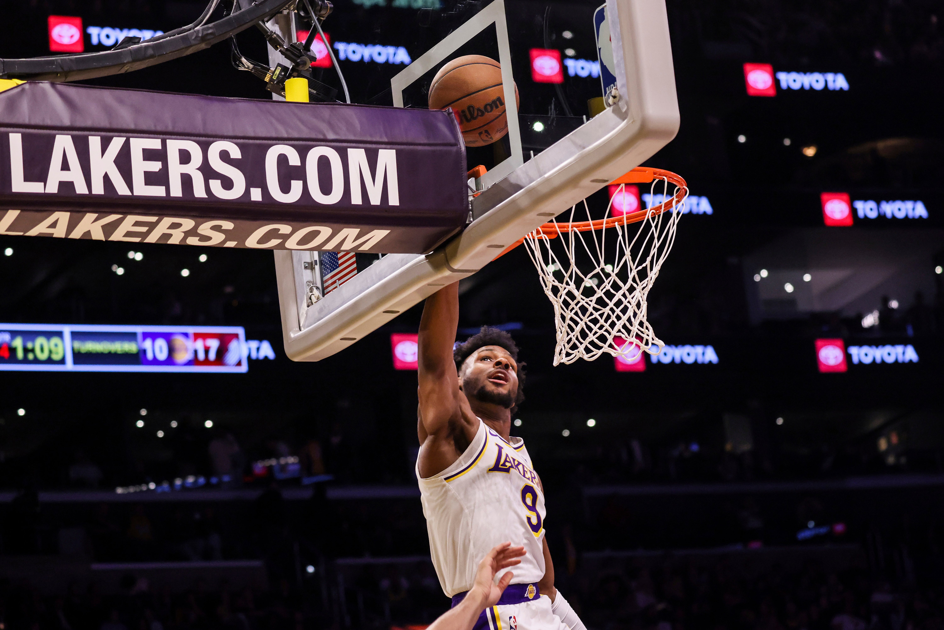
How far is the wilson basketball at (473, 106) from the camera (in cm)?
603.1
